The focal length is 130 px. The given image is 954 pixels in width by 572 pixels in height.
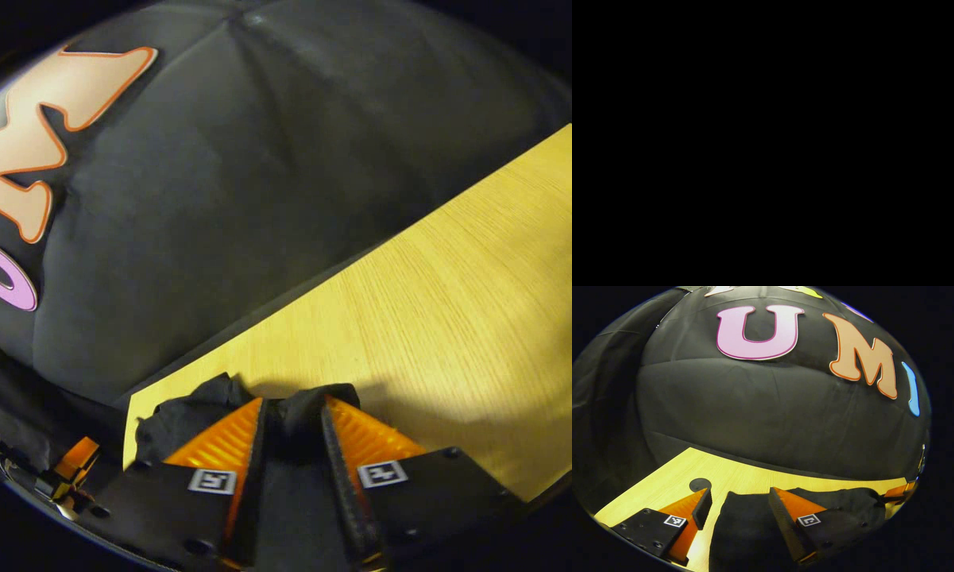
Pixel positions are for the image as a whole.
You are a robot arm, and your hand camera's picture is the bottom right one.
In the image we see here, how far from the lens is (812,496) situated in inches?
9.40

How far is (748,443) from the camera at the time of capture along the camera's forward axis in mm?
352

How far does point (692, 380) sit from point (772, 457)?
1.181 feet

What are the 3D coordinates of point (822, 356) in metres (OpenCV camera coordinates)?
(0.172, -0.217, 0.260)

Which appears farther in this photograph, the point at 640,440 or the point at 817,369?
the point at 640,440

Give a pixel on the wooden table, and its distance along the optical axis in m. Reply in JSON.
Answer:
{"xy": [662, 485], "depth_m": 0.172}

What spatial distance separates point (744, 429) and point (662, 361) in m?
0.45

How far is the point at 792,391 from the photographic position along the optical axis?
0.30 metres

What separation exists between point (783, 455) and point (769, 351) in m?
0.33

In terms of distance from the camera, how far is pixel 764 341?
265mm

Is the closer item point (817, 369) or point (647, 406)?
point (817, 369)

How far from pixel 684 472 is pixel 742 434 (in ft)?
0.63

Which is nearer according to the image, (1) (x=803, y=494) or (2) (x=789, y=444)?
(1) (x=803, y=494)

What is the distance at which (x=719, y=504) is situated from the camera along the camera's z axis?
183 millimetres

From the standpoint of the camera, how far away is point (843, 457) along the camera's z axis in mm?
337

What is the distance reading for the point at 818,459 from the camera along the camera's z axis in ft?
1.14

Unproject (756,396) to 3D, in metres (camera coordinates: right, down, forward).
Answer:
(-0.016, -0.094, 0.313)

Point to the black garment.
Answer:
(746, 528)

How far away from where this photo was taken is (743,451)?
36.1 cm
